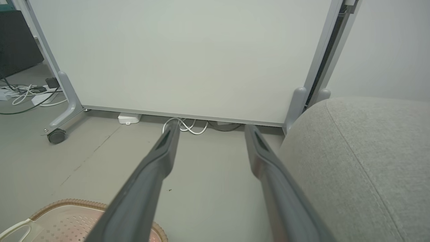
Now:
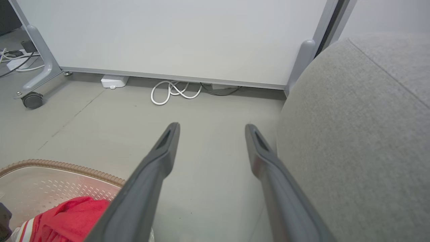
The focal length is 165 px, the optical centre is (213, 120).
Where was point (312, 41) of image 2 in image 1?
[303, 88]
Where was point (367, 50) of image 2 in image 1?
[336, 120]
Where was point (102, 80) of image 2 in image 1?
[119, 117]
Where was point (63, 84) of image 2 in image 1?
[83, 120]
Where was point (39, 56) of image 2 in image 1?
[60, 92]
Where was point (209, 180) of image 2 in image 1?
[215, 215]
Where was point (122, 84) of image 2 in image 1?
[136, 121]
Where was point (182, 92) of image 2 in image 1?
[190, 128]
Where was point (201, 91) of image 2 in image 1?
[207, 127]
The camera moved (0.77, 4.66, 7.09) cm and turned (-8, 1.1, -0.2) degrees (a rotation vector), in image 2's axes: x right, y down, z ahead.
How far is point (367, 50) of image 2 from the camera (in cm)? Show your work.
Same point in image 1: (336, 120)
Lens distortion: too large to triangulate
Estimated depth ~ 18.4 cm
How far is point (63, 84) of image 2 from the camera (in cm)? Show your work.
Same point in image 1: (83, 120)
Lens distortion: too large to triangulate
Estimated depth ~ 70.8 cm
